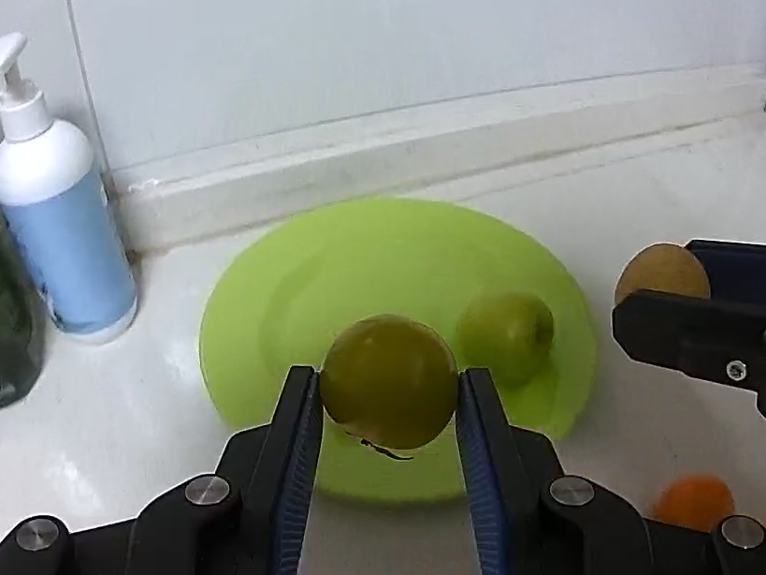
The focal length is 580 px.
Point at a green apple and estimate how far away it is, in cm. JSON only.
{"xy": [506, 335], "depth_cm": 27.3}
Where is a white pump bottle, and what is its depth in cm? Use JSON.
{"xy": [63, 200], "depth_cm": 25.6}
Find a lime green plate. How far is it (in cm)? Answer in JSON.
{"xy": [282, 276], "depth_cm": 35.1}
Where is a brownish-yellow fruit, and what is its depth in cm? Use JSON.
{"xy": [660, 272], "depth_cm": 13.8}
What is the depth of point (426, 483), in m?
0.242
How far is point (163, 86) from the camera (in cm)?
33.9
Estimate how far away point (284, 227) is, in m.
0.376
